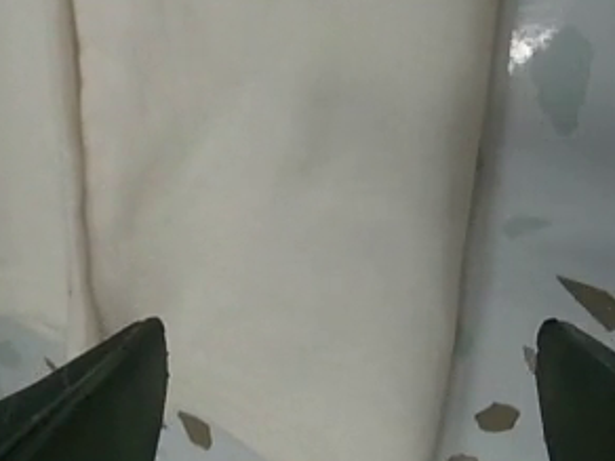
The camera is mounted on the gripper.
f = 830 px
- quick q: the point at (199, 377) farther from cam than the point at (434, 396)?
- Yep
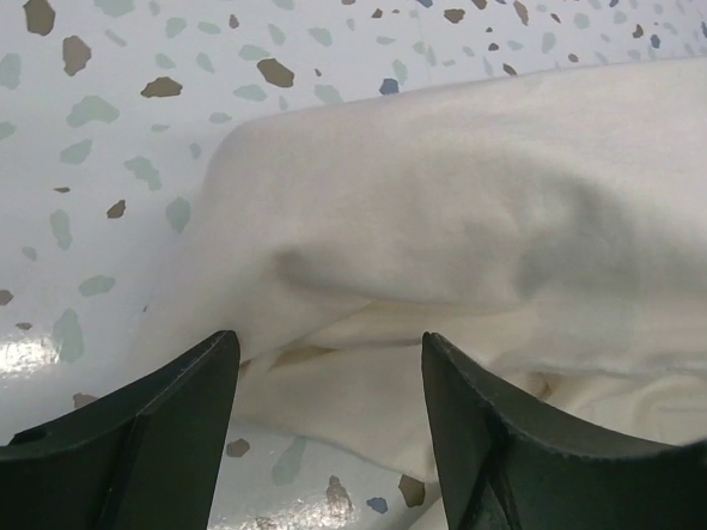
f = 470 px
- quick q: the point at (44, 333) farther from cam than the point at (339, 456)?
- Nope
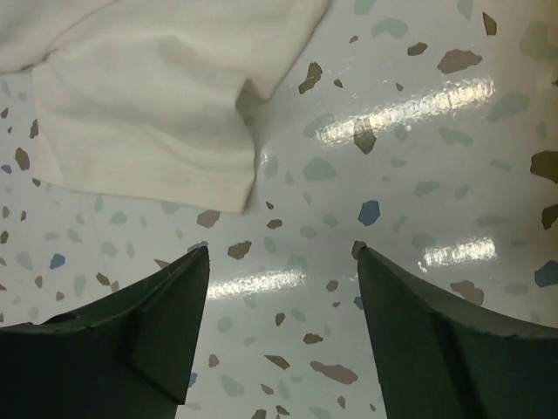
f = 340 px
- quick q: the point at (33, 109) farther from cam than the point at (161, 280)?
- Yep
